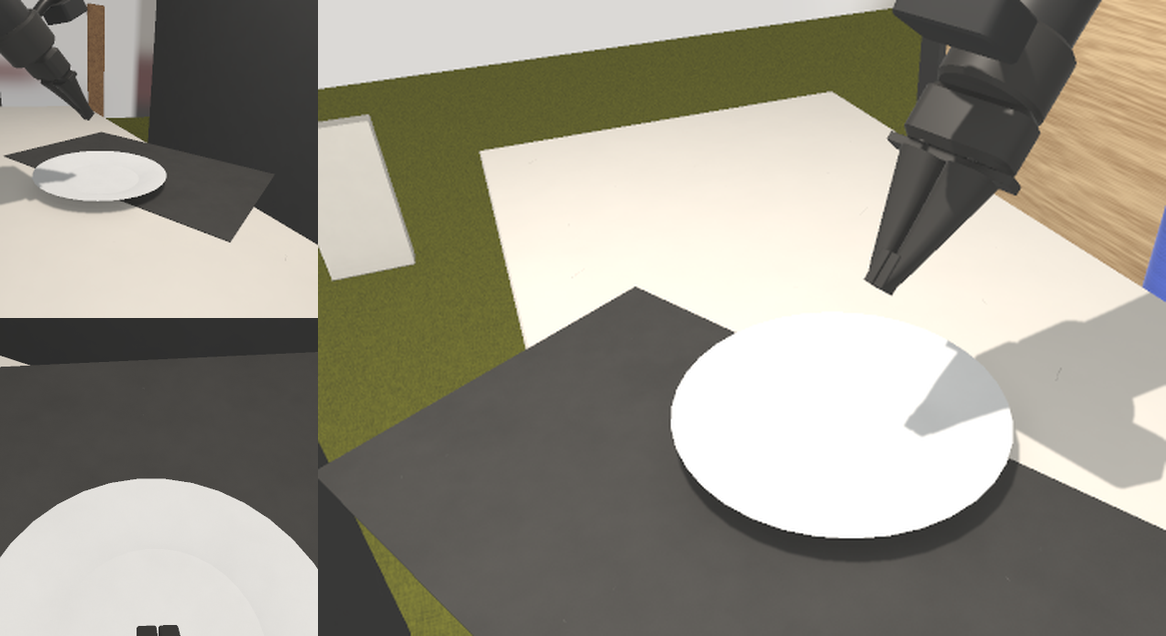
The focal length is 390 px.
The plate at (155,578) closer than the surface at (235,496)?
yes
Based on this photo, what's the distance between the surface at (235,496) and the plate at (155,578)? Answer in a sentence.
The segment joining the surface at (235,496) and the plate at (155,578) has a length of 3.6 inches.
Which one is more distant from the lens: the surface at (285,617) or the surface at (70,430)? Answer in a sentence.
Between the surface at (285,617) and the surface at (70,430), the greater distance from the camera belongs to the surface at (70,430).
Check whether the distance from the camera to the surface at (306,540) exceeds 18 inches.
no
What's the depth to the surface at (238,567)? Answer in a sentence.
In this image, the depth of the surface at (238,567) is roughly 10.3 inches.
